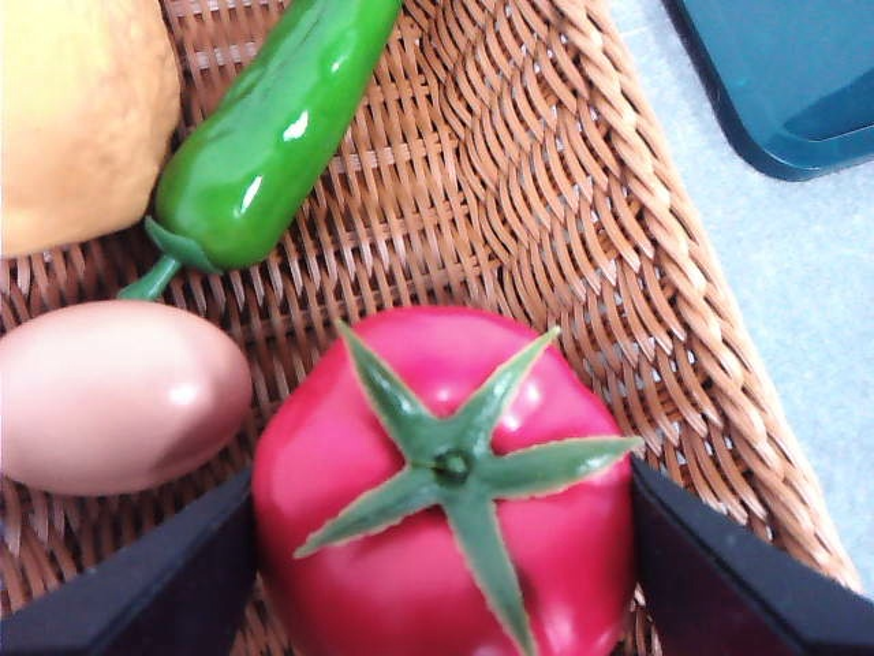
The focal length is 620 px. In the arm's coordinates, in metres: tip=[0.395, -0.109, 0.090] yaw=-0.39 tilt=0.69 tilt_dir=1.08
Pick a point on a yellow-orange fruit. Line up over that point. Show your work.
Yellow-orange fruit: at (75, 115)
Going straight down, the gripper lands at: (452, 477)
Gap right in the image ≈ -0.082 m
Gap up in the image ≈ 0.076 m
Image right, in the arm's axes = (cos(yaw), sin(yaw)) = (cos(-0.39), sin(-0.39)) = (0.925, -0.380)
Image up, in the arm's axes = (-sin(yaw), cos(yaw)) = (0.380, 0.925)
Move = gap right * image right + gap up * image up = -0.082 * (0.925, -0.380) + 0.076 * (0.380, 0.925) = (-0.047, 0.101) m
New position = tip + move = (0.395, -0.109) + (-0.047, 0.101) = (0.348, -0.008) m
Distance to move = sqrt((-0.047)^2 + 0.101^2) = 0.111 m
Lined up before the move (within 0.02 m)? 0.111 >= 0.02, so no
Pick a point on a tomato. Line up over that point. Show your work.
Tomato: at (451, 548)
Going straight down, the gripper lands at: (452, 477)
Gap right in the image ≈ -0.001 m
Gap up in the image ≈ -0.013 m
Image right, in the arm's axes = (cos(yaw), sin(yaw)) = (cos(-0.39), sin(-0.39)) = (0.925, -0.380)
Image up, in the arm's axes = (-sin(yaw), cos(yaw)) = (0.380, 0.925)
Move = gap right * image right + gap up * image up = -0.001 * (0.925, -0.380) + (-0.013) * (0.380, 0.925) = (-0.006, -0.012) m
New position = tip + move = (0.395, -0.109) + (-0.006, -0.012) = (0.389, -0.121) m
Distance to move = sqrt((-0.006)^2 + (-0.012)^2) = 0.013 m
Lined up before the move (within 0.02 m)? 0.013 < 0.02, so yes
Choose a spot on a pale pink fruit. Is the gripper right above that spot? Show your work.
Pale pink fruit: at (116, 397)
Going straight down, the gripper lands at: (452, 477)
Gap right in the image ≈ -0.071 m
Gap up in the image ≈ 0.017 m
Image right, in the arm's axes = (cos(yaw), sin(yaw)) = (cos(-0.39), sin(-0.39)) = (0.925, -0.380)
Image up, in the arm's axes = (-sin(yaw), cos(yaw)) = (0.380, 0.925)
Move = gap right * image right + gap up * image up = -0.071 * (0.925, -0.380) + 0.017 * (0.380, 0.925) = (-0.059, 0.043) m
New position = tip + move = (0.395, -0.109) + (-0.059, 0.043) = (0.336, -0.066) m
Distance to move = sqrt((-0.059)^2 + 0.043^2) = 0.073 m
Lined up (within 0.02 m)? 0.073 >= 0.02, so no
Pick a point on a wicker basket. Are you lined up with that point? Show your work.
Wicker basket: at (546, 179)
Going straight down, the gripper lands at: (452, 477)
Gap right in the image ≈ 0.027 m
Gap up in the image ≈ 0.079 m
Image right, in the arm's axes = (cos(yaw), sin(yaw)) = (cos(-0.39), sin(-0.39)) = (0.925, -0.380)
Image up, in the arm's axes = (-sin(yaw), cos(yaw)) = (0.380, 0.925)
Move = gap right * image right + gap up * image up = 0.027 * (0.925, -0.380) + 0.079 * (0.380, 0.925) = (0.055, 0.063) m
New position = tip + move = (0.395, -0.109) + (0.055, 0.063) = (0.450, -0.046) m
Distance to move = sqrt(0.055^2 + 0.063^2) = 0.084 m
Lined up (within 0.02 m)? 0.084 >= 0.02, so no
